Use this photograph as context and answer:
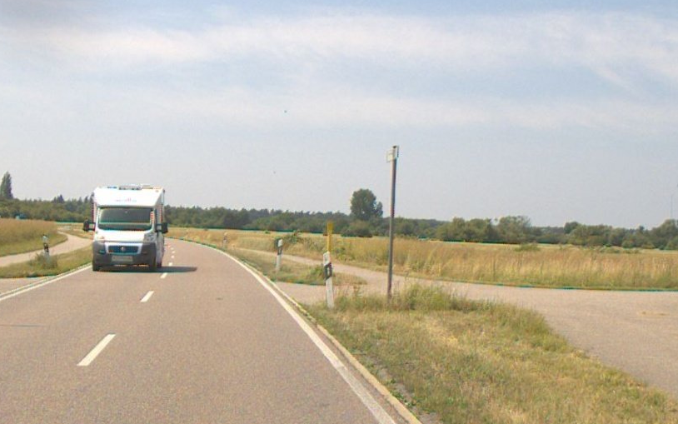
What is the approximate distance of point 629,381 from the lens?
47.8 feet

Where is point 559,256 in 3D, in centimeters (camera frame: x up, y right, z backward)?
(-175, 913, -5649)

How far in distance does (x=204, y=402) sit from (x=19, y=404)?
158 centimetres

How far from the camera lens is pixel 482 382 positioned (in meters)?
14.1

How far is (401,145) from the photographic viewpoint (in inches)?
976

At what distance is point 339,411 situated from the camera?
1129cm

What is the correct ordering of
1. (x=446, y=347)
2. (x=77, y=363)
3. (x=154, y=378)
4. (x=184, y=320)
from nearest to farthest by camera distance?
1. (x=154, y=378)
2. (x=77, y=363)
3. (x=446, y=347)
4. (x=184, y=320)

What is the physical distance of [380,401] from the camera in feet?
38.9

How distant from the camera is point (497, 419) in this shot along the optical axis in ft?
36.3

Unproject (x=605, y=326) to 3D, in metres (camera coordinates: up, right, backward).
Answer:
(-1.89, 4.62, -23.57)

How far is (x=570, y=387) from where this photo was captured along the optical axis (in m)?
13.9

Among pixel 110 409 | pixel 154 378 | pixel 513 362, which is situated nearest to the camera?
pixel 110 409

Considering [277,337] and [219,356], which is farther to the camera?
[277,337]

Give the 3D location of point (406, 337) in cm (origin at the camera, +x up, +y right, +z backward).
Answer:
(-166, 93, -1863)

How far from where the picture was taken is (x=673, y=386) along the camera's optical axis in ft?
48.7

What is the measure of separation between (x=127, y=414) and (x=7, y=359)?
4587 mm

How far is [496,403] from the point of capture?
39.6 ft

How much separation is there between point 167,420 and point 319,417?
121 centimetres

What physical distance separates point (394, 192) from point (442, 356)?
9527 mm

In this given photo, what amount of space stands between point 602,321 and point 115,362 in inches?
487

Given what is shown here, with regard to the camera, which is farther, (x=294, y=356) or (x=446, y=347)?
(x=446, y=347)

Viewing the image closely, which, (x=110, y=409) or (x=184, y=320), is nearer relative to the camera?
(x=110, y=409)

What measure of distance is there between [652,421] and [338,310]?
1287 centimetres
